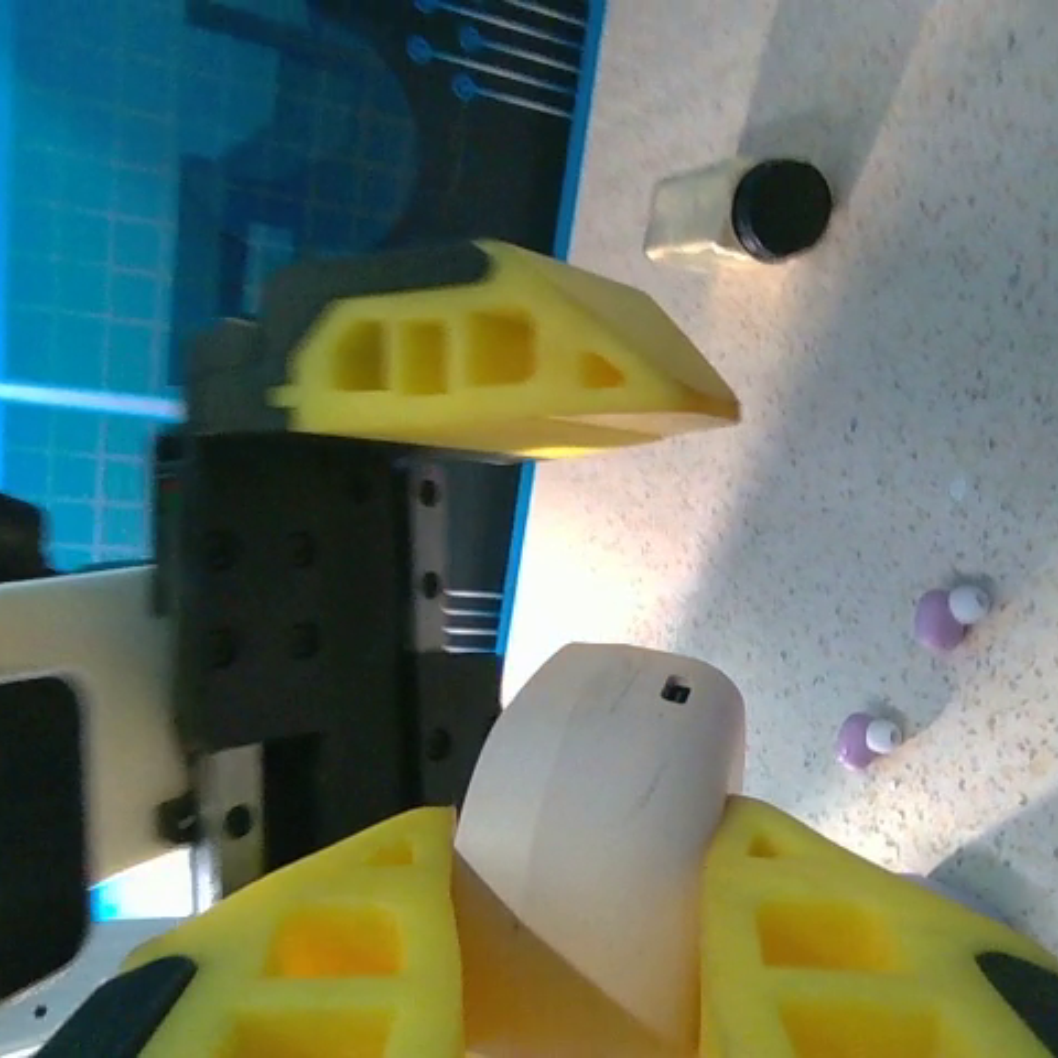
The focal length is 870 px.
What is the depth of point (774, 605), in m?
0.393
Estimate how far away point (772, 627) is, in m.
0.394
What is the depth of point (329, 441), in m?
0.158
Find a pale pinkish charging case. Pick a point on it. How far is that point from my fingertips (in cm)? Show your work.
Where the fingertips would meet: pixel (582, 858), depth ≈ 9.3 cm
Pale pinkish charging case: pixel (600, 816), depth ≈ 8.0 cm
Ahead = object depth - fingertip depth = 8.0 - 9.3 = -1.3 cm
Right of the fingertips ≈ 0.1 cm
Down from the fingertips ≈ -0.9 cm
Distance = sqrt(ahead^2 + right^2 + down^2) = sqrt((-1.3)^2 + 0.1^2 + (-0.9)^2) = 1.6 cm
